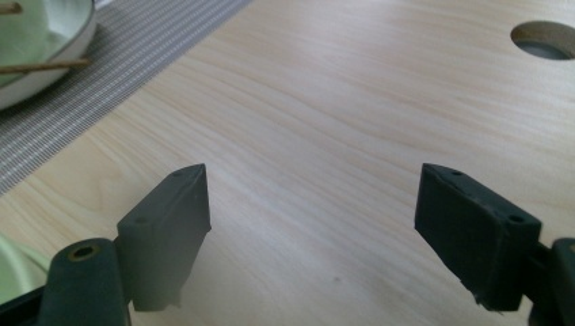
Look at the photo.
Input: So how far is the spot at pixel [551, 37] from the spot at pixel [79, 132] in cm?
Output: They're about 35.5cm apart.
Input: Which would the camera see as farther away: the spot at pixel [147, 179] or the spot at pixel [517, 21]?
Output: The spot at pixel [517, 21] is further away.
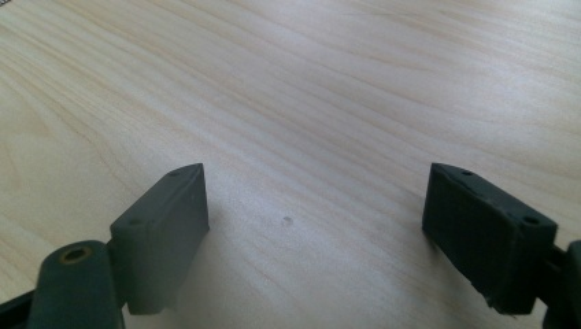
Input: So how far is the spot at pixel [467, 102] from the spot at pixel [332, 159] in cm?
Output: They're about 6.8cm apart.
Input: Which would the camera see as farther away: the spot at pixel [467, 102] or the spot at pixel [247, 255]?
Output: The spot at pixel [467, 102] is further away.
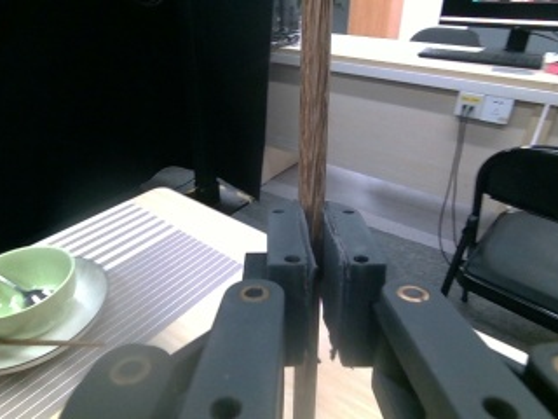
Input: So how far is the spot at pixel [175, 128] from the spot at pixel [4, 388] in cm?
Output: They're about 155.7cm apart.
Input: Which would the camera see as farther away: the spot at pixel [37, 88] or the spot at pixel [204, 304]?
Output: The spot at pixel [37, 88] is further away.
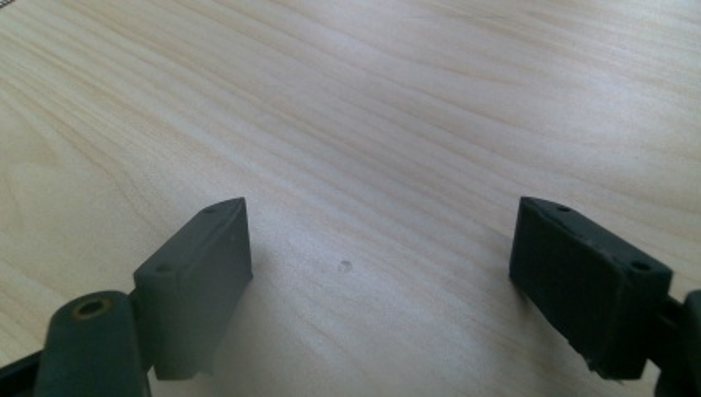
Input: So how far is the spot at pixel [483, 253] from the spot at pixel [516, 80] in cm?
Output: They're about 7.7cm apart.
Input: Which would the camera see as farther away: the spot at pixel [516, 80] or the spot at pixel [460, 371]?
Output: The spot at pixel [516, 80] is further away.
